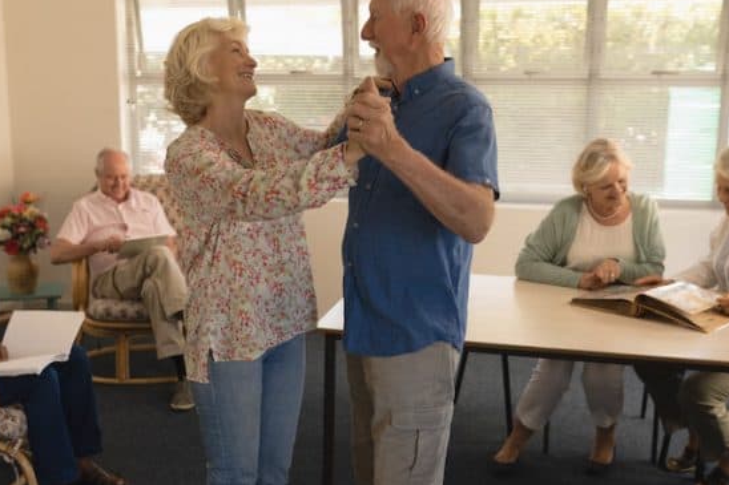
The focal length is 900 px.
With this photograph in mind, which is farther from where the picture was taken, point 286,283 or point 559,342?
point 559,342

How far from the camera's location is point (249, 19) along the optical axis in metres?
5.34

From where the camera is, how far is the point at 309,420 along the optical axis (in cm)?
391

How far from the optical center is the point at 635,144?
508 centimetres

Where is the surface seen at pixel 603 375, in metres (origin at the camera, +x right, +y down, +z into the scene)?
(0.89, 0.50, 3.42)

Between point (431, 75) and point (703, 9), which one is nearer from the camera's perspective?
point (431, 75)

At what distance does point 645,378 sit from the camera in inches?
133

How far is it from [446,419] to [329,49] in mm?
3647

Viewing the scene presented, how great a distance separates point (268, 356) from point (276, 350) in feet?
0.08

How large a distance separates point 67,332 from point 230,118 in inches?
58.2

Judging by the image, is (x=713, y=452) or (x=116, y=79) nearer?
(x=713, y=452)

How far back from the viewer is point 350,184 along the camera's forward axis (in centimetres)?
183

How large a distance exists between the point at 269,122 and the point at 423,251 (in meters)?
0.53

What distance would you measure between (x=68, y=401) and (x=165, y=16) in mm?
3001

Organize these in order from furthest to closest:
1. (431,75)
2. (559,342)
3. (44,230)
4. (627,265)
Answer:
(44,230) > (627,265) > (559,342) > (431,75)

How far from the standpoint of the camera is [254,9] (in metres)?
5.32

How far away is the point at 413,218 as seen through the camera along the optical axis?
6.31ft

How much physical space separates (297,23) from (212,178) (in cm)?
363

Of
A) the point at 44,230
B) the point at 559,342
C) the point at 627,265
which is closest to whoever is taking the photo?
the point at 559,342

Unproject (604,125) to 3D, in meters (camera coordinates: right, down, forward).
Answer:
(1.32, -0.65, 5.09)

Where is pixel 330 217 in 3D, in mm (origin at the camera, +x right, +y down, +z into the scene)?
(-201, -149, 5309)

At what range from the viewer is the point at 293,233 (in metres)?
2.10

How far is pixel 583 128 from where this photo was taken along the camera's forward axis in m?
5.11
